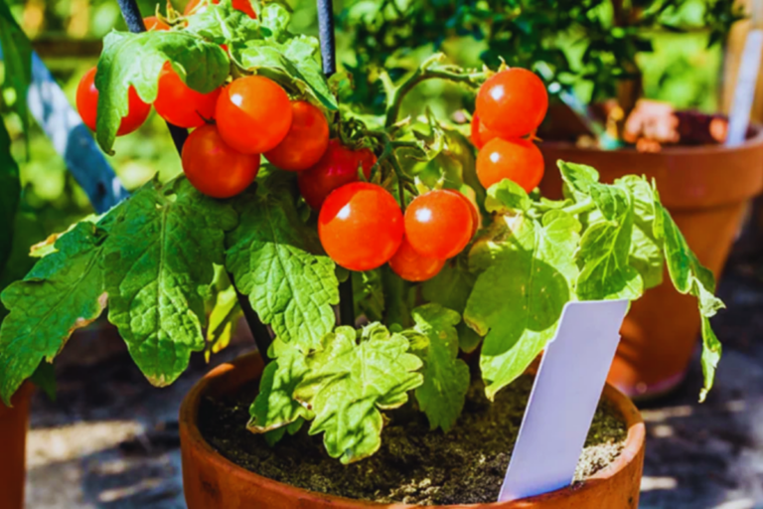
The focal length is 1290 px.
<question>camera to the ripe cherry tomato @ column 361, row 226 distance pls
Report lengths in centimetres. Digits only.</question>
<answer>49.4</answer>
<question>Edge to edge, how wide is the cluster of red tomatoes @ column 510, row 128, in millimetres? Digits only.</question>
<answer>27</answer>
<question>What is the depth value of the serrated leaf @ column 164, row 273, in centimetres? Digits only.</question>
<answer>50.7</answer>
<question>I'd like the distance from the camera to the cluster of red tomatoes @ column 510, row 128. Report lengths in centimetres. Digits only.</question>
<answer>54.1</answer>
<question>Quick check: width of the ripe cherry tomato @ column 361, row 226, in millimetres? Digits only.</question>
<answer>33</answer>
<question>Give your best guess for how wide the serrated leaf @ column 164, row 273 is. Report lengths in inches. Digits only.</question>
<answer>1.7</answer>
